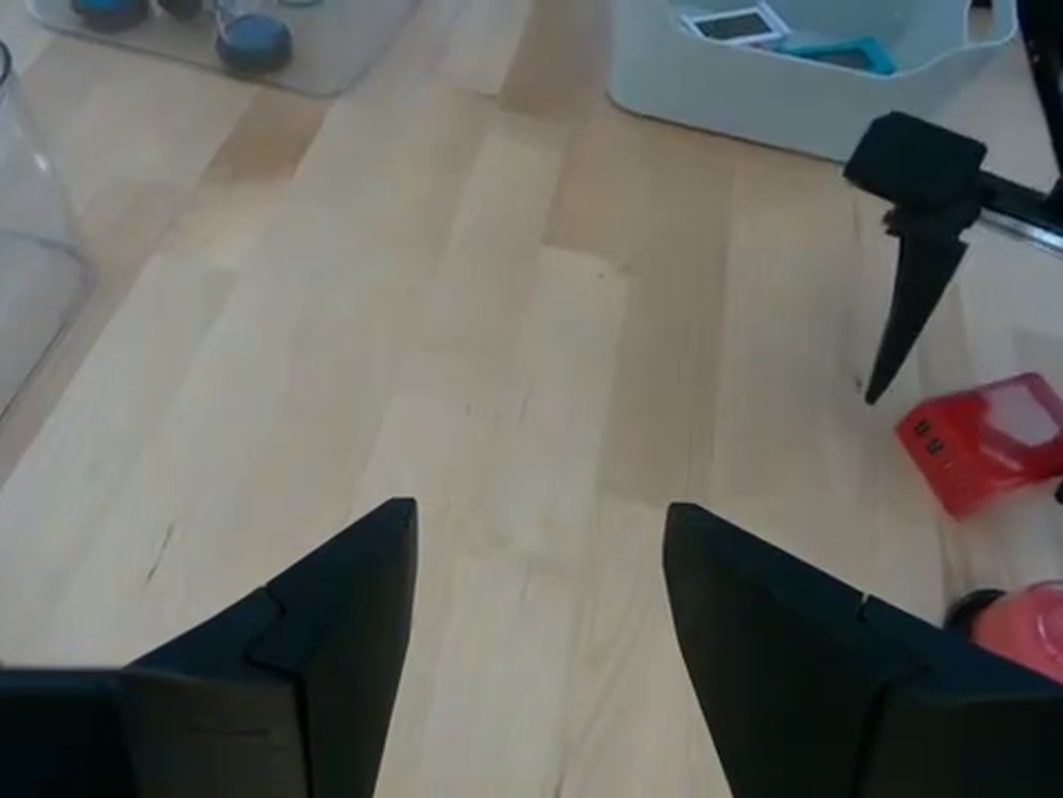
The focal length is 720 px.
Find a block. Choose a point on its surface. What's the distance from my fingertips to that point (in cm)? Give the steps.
Where the fingertips would meet: at (538, 531), depth: about 11.0 cm
Block: at (986, 444), depth: about 28.6 cm
Ahead = object depth - fingertip depth = 28.6 - 11.0 = 17.6 cm
Right of the fingertips: about 19.7 cm
Down from the fingertips: about -0.4 cm
Straight-line distance = sqrt(ahead^2 + right^2 + down^2) = sqrt(17.6^2 + 19.7^2 + (-0.4)^2) = 26.4 cm
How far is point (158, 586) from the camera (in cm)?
27.2
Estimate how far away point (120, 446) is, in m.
0.303
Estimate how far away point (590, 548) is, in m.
0.286
